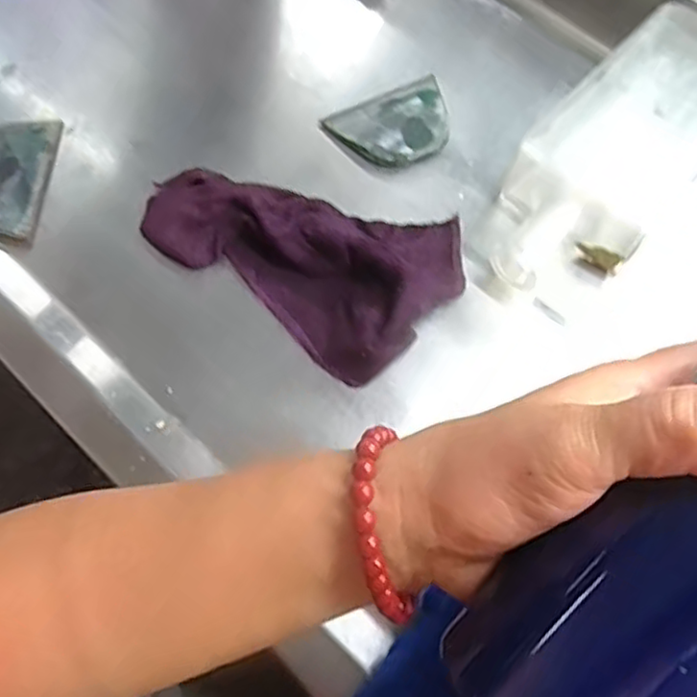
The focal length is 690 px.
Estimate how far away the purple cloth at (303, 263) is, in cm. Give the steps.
Opposite edges: (140, 228), (463, 291)
Physical size ≈ 19.3 cm
Apparent size = sqrt((463 - 140)^2 + (291 - 228)^2) = 329 px
Depth = focal length * physical size / apparent size = 690 * 19.3 / 329 = 40.5 cm
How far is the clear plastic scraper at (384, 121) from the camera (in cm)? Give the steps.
Opposite edges: (321, 128), (437, 82)
Physical size ≈ 8.2 cm
Apparent size = sqrt((437 - 321)^2 + (128 - 82)^2) = 125 px
Depth = focal length * physical size / apparent size = 690 * 8.2 / 125 = 45.3 cm
